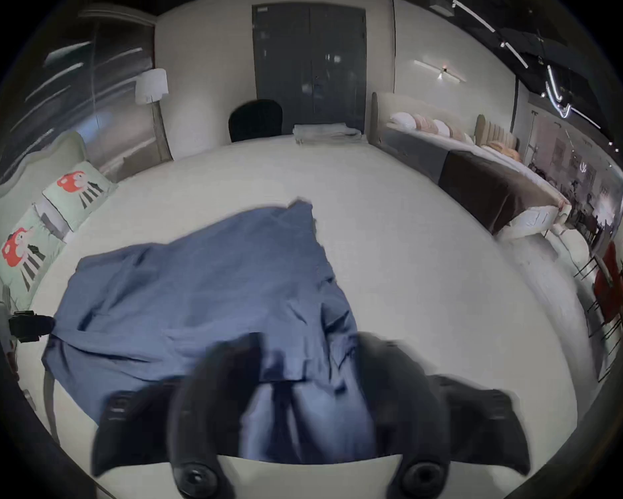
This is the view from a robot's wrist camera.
How far away does the spot at (329, 264) sit from the point where this was shot?
0.21 m.
How far off is the spot at (418, 125) from whoever took this picture?
I'd estimate 1.73 m.
Could you tell me how far apart the spot at (418, 125) and the spot at (363, 97) really are?
I get 0.85 m.
For this image, determine the depth of the spot at (249, 104).
Roughly 1.28 m.
please estimate depth for the spot at (153, 330)
Its depth is about 0.15 m.
What's the distance between the spot at (153, 330) and the spot at (203, 108)?
approx 2.68 m
From where this photo was taken, how far away is the spot at (203, 108)?
The spot at (203, 108) sits about 1.68 m away.
what depth is the spot at (363, 97) at
Somewhere near 1.97 m.
